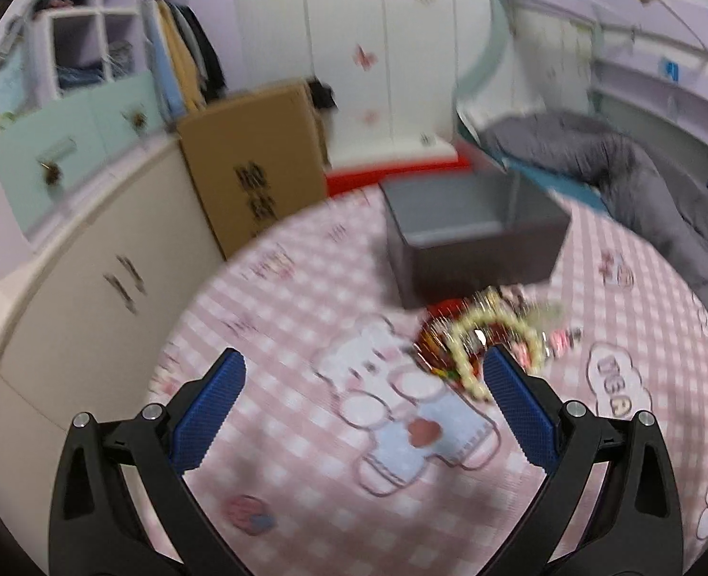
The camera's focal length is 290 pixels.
How far apart, point to point, are the point at x=297, y=207 and the point at x=467, y=69?
[A] 22.5 cm
[B] 39.7 cm
[C] 124.4 cm
[D] 70.3 cm
C
What is the Euclidean distance between the point at x=463, y=448 and the point at x=168, y=370?
[A] 40.9 cm
[B] 72.8 cm
[C] 23.0 cm
C
Can you tell how far the point at x=168, y=370 is from the camera?
[A] 20.8 cm
[B] 13.4 cm
A
does the point at x=463, y=448 sit further than 10 cm away from the lens
[A] No
[B] Yes
B
How far away from the viewer does the point at x=225, y=486 sit?
[A] 25.3 cm
[B] 14.0 cm
B
Does the point at x=264, y=416 or the point at x=501, y=156 sit farther from the camera?
[A] the point at x=264, y=416
[B] the point at x=501, y=156
B
What's the depth to the point at x=297, y=207?
[A] 99.7 cm
[B] 392.2 cm
[C] 197.7 cm
A
For this image, determine the depth of the point at x=467, y=69.
[A] 120.2 cm
[B] 255.2 cm
A
